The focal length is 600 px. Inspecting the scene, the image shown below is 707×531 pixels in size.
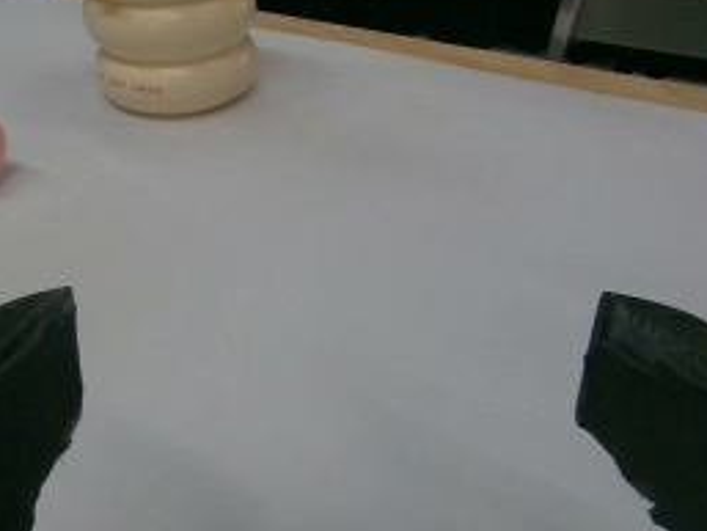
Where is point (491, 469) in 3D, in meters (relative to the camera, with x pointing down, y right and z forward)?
(0.060, 0.040, 0.181)

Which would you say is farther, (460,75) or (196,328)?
(460,75)

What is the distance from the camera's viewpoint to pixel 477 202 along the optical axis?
0.969 ft

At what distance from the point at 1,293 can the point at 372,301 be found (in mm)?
149

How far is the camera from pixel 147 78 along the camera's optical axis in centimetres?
33.3

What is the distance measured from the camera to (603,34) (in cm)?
163.5

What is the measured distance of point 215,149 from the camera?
324mm

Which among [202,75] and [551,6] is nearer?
[202,75]

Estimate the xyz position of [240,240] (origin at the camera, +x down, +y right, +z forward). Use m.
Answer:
(-0.011, -0.050, 0.261)

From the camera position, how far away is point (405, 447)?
184 millimetres

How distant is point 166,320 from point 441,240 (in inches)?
4.84

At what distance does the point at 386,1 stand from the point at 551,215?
185.4 cm

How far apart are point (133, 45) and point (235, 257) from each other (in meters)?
0.155

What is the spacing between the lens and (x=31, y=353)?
69mm

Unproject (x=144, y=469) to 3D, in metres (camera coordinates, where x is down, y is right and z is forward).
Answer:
(0.061, -0.062, 0.170)

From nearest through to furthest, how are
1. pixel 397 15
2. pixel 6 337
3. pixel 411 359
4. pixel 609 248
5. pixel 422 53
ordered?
pixel 6 337
pixel 411 359
pixel 609 248
pixel 422 53
pixel 397 15

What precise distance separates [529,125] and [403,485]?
253 millimetres

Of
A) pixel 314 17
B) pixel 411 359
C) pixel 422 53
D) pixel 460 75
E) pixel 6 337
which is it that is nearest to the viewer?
pixel 6 337

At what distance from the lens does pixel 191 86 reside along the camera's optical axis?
1.115 ft

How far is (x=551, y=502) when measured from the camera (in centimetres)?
17.4

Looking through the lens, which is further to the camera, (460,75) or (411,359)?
(460,75)

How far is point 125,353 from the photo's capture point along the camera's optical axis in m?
0.204

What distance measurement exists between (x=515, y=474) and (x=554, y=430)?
0.073ft
